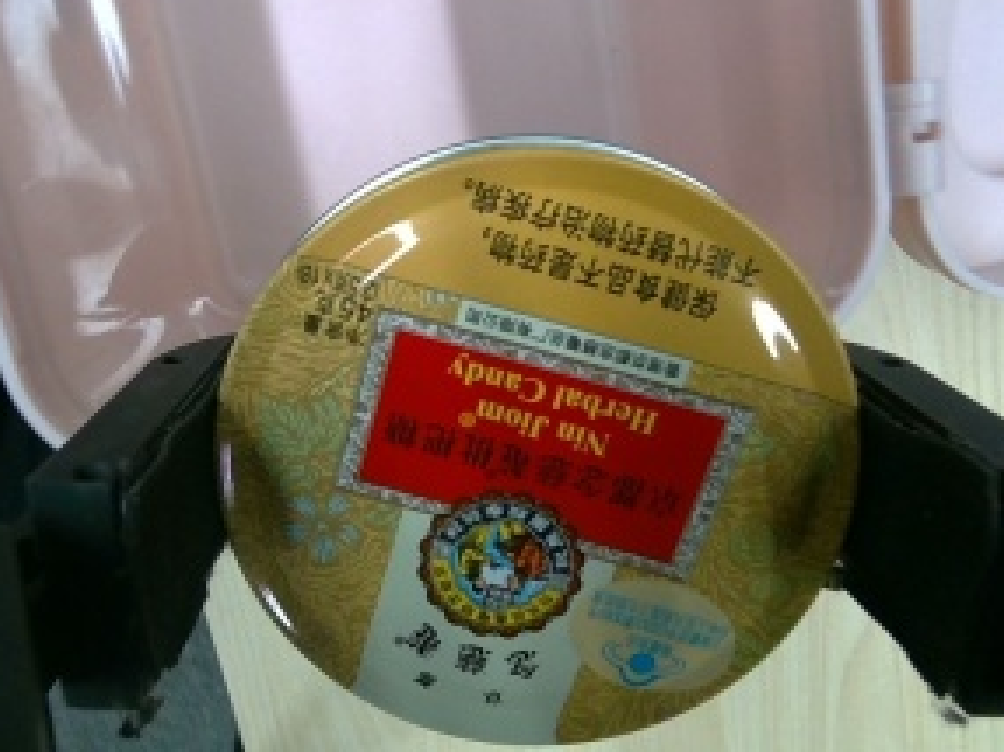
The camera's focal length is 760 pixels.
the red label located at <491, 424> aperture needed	0.5 in
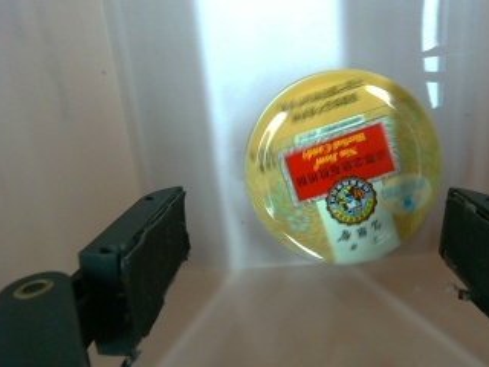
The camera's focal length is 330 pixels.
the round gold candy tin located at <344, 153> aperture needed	2.8 in
